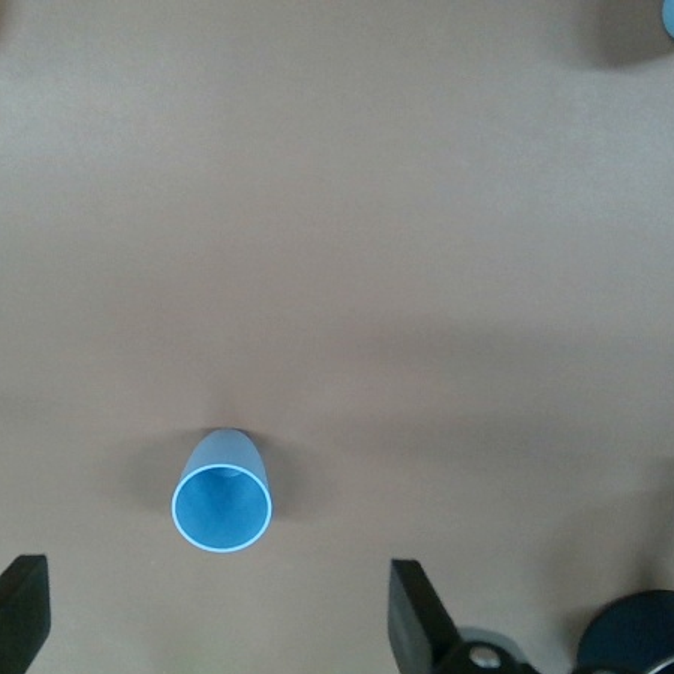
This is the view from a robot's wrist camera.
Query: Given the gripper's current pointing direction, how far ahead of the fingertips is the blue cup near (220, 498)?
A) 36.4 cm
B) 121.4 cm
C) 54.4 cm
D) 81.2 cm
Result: A
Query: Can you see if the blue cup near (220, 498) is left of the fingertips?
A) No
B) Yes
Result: B
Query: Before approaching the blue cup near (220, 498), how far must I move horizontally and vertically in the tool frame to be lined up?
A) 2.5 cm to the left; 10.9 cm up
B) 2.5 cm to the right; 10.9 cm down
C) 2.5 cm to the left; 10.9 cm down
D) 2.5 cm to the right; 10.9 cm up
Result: C
